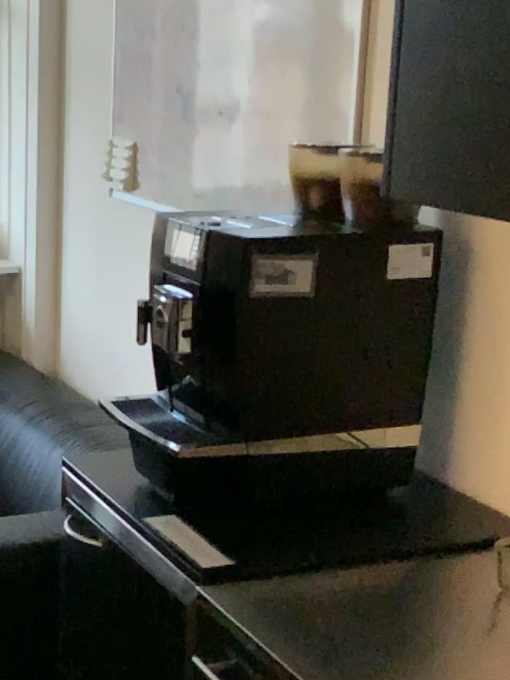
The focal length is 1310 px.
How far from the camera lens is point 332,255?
81.9 inches

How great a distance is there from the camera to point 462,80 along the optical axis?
5.42 ft

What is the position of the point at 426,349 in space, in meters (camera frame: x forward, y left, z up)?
(2.24, -0.28, -0.01)

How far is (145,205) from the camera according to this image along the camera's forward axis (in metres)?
3.42

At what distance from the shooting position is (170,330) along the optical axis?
7.00ft

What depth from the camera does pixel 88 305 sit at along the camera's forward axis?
386 centimetres

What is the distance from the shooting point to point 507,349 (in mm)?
2141

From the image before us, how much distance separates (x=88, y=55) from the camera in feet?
12.2

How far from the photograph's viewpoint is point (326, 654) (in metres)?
1.65

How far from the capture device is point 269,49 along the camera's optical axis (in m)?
2.71

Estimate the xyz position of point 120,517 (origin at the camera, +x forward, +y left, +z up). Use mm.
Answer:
(2199, 226, -297)
